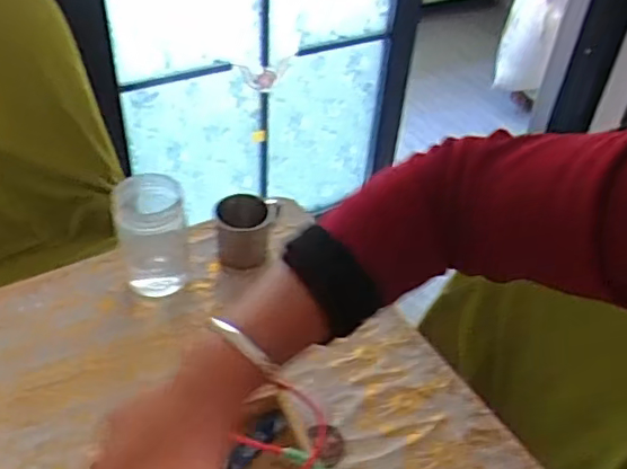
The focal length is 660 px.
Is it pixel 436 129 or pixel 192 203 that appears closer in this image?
pixel 192 203

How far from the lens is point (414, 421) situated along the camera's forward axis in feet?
2.303

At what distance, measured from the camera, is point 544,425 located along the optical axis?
83.8 centimetres

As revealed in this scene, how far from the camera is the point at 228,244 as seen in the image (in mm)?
860

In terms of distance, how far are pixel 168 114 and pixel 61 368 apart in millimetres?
944

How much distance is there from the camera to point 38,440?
66.1cm

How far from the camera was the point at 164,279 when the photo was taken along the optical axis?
825mm

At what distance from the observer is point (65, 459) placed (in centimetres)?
64.1

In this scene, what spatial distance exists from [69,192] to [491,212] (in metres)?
1.034

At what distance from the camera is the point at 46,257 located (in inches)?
51.41

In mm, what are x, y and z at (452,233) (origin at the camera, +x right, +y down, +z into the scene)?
(88, 0, 415)

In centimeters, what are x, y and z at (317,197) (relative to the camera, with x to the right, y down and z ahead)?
(1.2, -10.9, 195.5)

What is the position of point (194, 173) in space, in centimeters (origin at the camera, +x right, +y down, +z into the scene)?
(-30.6, -15.8, 168.9)

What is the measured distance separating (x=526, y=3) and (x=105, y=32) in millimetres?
1937

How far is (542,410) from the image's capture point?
2.772ft

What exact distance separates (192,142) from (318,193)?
0.461 meters

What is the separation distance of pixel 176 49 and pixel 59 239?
1.618 feet

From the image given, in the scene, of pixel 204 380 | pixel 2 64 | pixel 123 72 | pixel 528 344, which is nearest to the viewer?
pixel 204 380

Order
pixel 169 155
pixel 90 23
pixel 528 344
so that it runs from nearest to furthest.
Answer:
pixel 528 344
pixel 90 23
pixel 169 155

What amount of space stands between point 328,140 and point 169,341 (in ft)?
3.948

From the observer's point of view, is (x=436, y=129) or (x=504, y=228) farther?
(x=436, y=129)

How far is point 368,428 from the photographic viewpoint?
693mm

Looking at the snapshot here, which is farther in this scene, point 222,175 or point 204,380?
point 222,175
